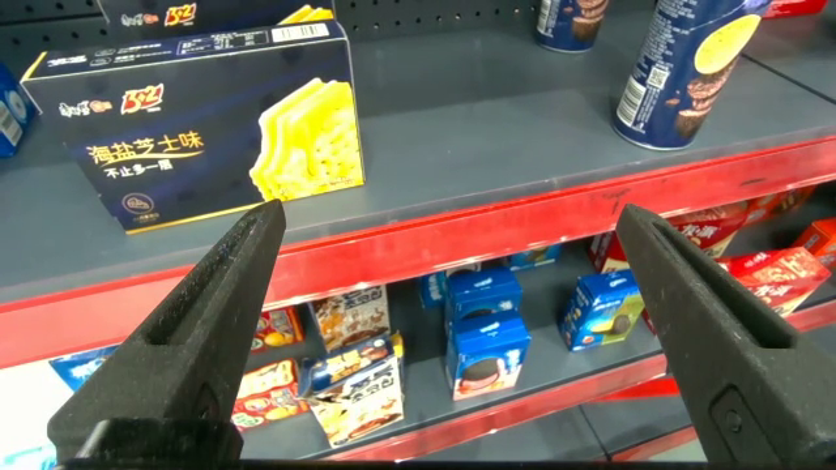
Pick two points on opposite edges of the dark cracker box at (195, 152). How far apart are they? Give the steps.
Physical span ≈ 10.6 cm
Endpoints: (182, 38), (203, 217)
Span in the image = √((203 − 182)² + (217 − 38)²) = 180 px
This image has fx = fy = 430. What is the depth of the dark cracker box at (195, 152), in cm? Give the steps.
Distance from the camera = focal length × physical span ÷ span in the image = 430 × 10.6 ÷ 180 = 25.3 cm
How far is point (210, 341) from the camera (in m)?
0.080
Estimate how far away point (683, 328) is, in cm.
9.3
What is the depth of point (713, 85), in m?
0.304
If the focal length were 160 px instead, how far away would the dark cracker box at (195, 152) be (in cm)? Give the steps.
Distance from the camera = focal length × physical span ÷ span in the image = 160 × 10.6 ÷ 180 = 9.4 cm
